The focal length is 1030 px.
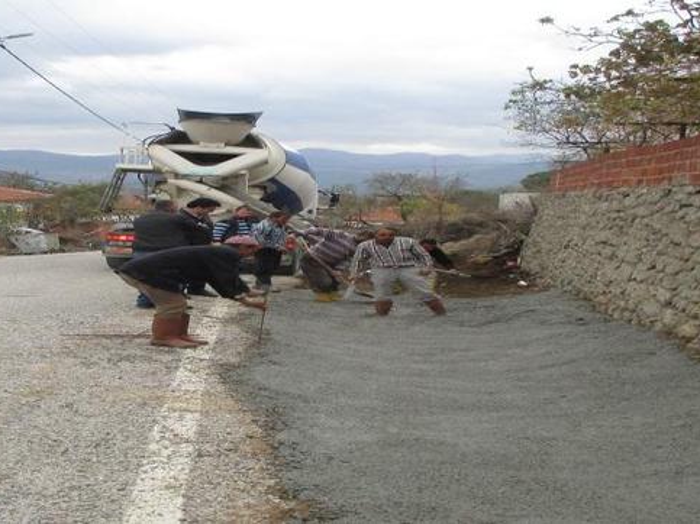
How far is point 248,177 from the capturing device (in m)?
16.4

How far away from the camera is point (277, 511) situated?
429 cm

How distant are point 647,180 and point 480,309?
9.71 feet

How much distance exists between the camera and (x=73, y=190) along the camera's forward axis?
57.1 metres

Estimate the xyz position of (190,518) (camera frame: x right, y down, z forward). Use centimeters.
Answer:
(-64, 103, 411)

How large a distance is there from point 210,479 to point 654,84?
18.3ft

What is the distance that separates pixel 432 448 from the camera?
17.5 feet

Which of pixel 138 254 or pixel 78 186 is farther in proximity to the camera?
pixel 78 186

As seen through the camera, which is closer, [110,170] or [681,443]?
[681,443]

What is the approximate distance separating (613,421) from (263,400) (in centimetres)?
211

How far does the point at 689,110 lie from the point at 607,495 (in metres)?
5.93

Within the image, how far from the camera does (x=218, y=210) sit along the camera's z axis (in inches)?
609

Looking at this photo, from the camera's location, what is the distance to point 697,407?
20.7 feet

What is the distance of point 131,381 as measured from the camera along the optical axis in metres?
6.87

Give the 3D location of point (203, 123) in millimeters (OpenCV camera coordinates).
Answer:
(-2300, -2172, 16065)

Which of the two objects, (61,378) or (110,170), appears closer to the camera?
(61,378)

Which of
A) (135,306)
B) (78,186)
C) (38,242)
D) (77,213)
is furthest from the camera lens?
(78,186)

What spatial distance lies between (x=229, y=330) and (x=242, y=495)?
562 cm

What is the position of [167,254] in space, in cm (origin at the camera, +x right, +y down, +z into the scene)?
(-144, -6, 804)

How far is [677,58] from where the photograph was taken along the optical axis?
8.39 metres

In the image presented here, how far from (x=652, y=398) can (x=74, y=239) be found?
38.6 metres

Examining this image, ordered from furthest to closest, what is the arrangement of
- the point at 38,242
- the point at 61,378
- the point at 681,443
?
the point at 38,242 > the point at 61,378 > the point at 681,443

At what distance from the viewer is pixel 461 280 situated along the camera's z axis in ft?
51.6
